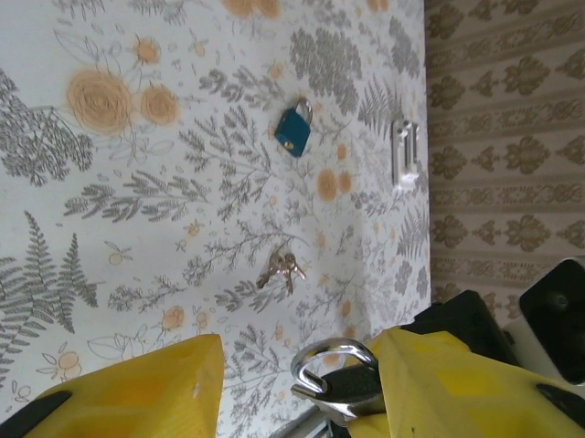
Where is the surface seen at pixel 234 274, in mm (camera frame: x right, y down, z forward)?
(-55, 49, 320)

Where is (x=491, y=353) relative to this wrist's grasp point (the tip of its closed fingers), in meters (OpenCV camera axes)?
(0.094, 0.031, 0.079)

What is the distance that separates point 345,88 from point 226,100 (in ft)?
0.677

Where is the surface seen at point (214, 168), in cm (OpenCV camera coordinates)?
(-6.9, -4.4, 30.3)

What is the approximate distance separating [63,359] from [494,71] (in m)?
0.774

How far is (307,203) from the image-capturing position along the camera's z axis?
0.402 metres

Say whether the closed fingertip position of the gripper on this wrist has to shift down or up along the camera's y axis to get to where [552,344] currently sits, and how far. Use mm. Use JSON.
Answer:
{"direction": "down", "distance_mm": 21}

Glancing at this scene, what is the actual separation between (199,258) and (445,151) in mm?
606

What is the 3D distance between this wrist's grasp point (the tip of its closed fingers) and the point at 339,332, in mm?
378

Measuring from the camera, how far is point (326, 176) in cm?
43.1

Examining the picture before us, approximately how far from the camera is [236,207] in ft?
1.055

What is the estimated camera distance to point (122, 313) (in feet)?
0.798

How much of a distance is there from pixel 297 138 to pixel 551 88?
0.522 meters

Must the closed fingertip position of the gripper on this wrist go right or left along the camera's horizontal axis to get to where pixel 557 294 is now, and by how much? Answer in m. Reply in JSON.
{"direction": "right", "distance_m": 0.111}

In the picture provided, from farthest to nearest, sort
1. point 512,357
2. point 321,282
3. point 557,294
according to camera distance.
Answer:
point 321,282 > point 512,357 > point 557,294

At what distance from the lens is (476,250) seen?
2.289 feet

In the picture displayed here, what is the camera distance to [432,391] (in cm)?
6.2

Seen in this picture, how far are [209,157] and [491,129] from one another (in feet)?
1.940

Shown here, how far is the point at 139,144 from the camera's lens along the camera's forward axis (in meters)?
0.252

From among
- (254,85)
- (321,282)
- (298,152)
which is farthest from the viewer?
(321,282)

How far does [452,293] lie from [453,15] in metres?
0.562

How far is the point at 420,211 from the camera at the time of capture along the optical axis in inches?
25.99

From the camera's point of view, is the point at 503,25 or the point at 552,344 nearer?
the point at 552,344

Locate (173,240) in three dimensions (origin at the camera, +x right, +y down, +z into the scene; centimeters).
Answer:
(-9.4, 1.6, 27.3)

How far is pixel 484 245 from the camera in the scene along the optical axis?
688mm

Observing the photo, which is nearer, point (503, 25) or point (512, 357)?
point (512, 357)

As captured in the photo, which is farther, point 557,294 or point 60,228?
point 60,228
